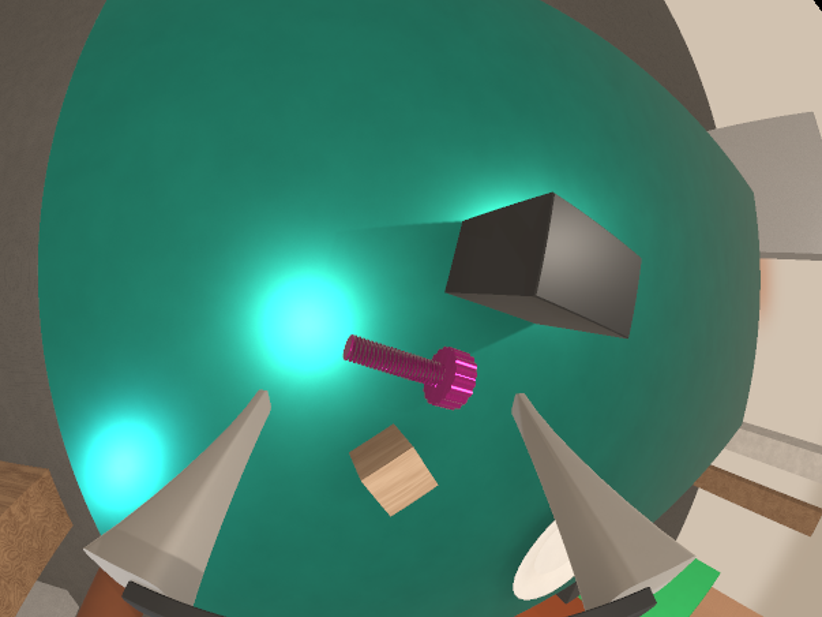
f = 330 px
Find the offset of the plate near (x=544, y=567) from the fingertip point, expressed in the gripper frame. No need to be exact.
Answer:
Right: 0.19 m; down: 0.32 m; forward: 0.06 m.
How far is the bolt laterally from where the fingertips are? No need to be exact.
Answer:
Right: 0.03 m.
From the wrist cam's point of view, where is the box near (x=547, y=266) relative to the gripper's aim, horizontally and vertically? No need to be exact.
Answer:
Right: 0.07 m; up: 0.05 m.
For the spot at pixel (x=285, y=386), what's the left/right correction for the gripper? No need to be exact.
Answer:
Left: 0.07 m.
With respect to the gripper, is the spot at pixel (x=75, y=149) located on the left or on the right?
Answer:
Left.
